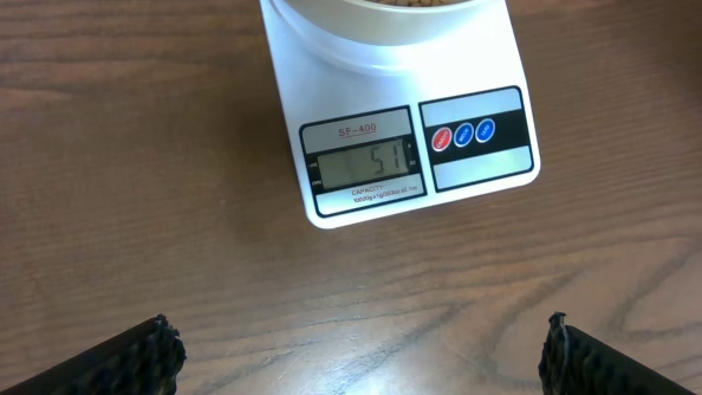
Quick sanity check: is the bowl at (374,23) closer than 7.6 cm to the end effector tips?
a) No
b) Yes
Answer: a
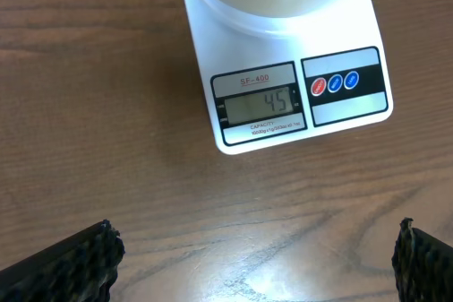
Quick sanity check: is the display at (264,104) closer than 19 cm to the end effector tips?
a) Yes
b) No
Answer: a
